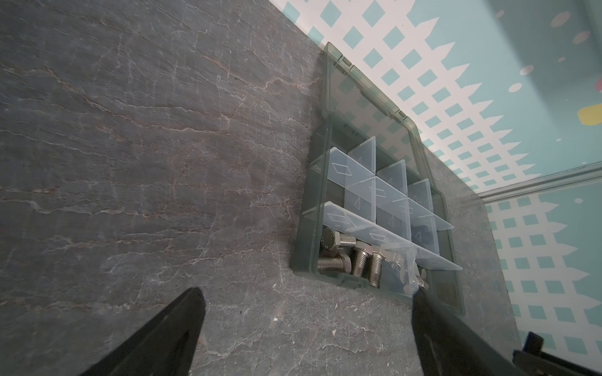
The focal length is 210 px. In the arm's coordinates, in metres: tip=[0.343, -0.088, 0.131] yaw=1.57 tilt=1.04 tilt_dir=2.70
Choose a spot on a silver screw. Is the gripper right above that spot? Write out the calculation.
Silver screw: at (362, 248)
Going straight down, the gripper lands at: (221, 294)
Gap right in the image ≈ 0.164 m
Gap up in the image ≈ 0.046 m
Image right, in the arm's axes = (cos(yaw), sin(yaw)) = (cos(1.57), sin(1.57)) = (0.001, 1.000)
Image up, in the arm's axes = (-sin(yaw), cos(yaw)) = (-1.000, 0.001)
Move = gap right × image right + gap up × image up = 0.164 × (0.001, 1.000) + 0.046 × (-1.000, 0.001) = (-0.046, 0.164) m
Goal = tip + move = (0.343, -0.088) + (-0.046, 0.164) = (0.297, 0.076) m
Length of the move = √((-0.046)² + 0.164²) = 0.170 m
Lined up (within 0.02 m)? 0.170 ≥ 0.02, so no
